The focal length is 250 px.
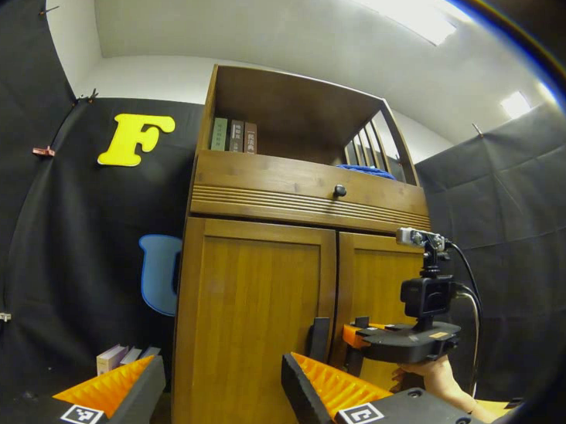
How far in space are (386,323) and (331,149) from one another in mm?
863

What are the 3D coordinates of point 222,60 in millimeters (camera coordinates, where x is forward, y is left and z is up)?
(1870, 438, 1633)

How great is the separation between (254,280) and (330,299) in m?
0.148

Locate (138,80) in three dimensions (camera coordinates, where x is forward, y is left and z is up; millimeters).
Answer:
(1342, 942, 1143)

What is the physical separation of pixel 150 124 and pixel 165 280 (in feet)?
2.513

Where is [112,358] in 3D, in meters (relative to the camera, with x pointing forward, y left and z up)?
(0.340, 0.343, -0.354)

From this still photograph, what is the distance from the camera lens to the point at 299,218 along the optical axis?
45.3 centimetres

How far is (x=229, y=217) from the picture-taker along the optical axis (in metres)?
0.426

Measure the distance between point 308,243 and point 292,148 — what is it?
0.671 m

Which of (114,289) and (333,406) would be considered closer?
(333,406)

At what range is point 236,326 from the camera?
359 mm

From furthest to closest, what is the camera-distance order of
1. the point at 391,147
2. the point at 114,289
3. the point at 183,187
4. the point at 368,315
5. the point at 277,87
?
the point at 391,147 > the point at 183,187 > the point at 277,87 > the point at 114,289 > the point at 368,315

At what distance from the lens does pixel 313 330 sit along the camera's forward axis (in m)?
0.375

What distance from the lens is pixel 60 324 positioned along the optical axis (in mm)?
486

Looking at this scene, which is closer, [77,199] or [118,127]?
[77,199]

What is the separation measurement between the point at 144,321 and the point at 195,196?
57.7cm

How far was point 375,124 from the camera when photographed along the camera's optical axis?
86.5 cm

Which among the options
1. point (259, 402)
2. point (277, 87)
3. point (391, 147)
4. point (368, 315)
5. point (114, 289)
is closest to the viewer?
point (259, 402)

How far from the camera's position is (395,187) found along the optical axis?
567 millimetres

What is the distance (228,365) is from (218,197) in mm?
338

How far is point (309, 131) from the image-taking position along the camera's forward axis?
3.250 feet

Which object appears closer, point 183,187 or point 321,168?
point 321,168

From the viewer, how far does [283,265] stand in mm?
419
